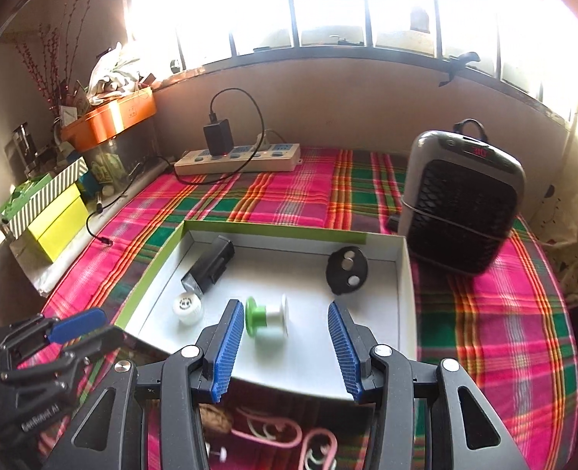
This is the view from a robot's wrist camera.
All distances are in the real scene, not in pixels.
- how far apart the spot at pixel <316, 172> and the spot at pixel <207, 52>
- approx. 38.8 cm
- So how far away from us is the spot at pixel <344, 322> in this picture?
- approx. 9.4 cm
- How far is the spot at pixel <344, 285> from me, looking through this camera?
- approx. 19.6 cm
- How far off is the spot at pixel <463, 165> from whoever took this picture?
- approx. 14.3 cm
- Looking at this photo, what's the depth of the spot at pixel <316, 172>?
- approx. 38.7 cm
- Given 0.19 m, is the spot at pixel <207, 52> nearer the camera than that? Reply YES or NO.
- NO
